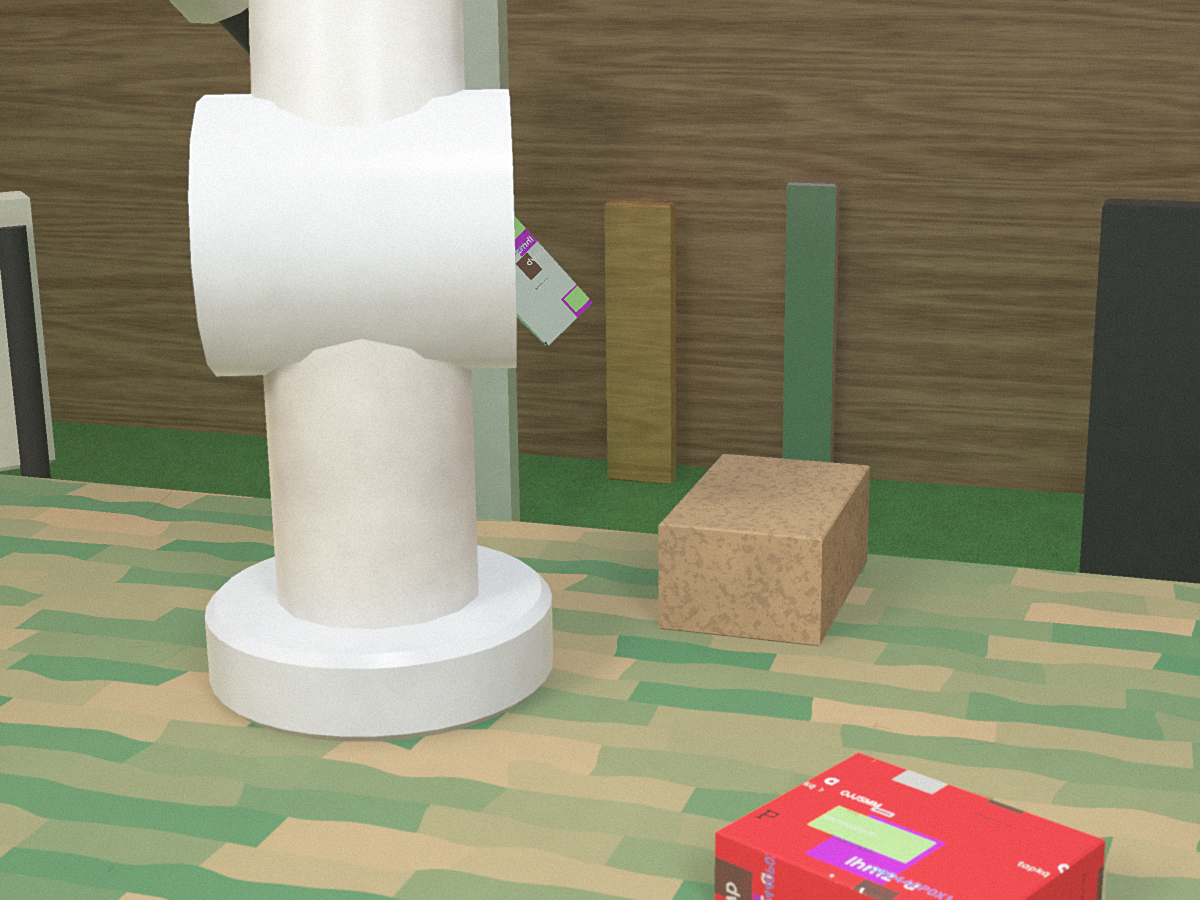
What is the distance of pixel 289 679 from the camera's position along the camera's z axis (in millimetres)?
713

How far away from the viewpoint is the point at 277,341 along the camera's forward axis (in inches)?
27.45

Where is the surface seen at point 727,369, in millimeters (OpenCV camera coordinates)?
(248, -156, 3754)

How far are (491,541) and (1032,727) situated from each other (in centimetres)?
30.4

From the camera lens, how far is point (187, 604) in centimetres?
85.5

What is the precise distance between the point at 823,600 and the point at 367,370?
22.1cm

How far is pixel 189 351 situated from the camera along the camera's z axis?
406.7cm

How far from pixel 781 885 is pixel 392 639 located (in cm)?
20.4

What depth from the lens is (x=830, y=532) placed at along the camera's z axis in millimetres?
802

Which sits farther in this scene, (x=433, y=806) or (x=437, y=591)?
(x=437, y=591)

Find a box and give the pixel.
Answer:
[764, 549]

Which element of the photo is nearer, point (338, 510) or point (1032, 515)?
point (338, 510)

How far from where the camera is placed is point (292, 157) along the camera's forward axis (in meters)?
0.68

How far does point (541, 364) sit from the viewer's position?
151.87 inches

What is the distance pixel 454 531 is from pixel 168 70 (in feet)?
11.03

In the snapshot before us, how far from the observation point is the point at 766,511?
0.82 meters

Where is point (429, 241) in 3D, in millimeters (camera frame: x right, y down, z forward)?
(-60, -73, 679)

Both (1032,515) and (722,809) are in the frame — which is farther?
(1032,515)
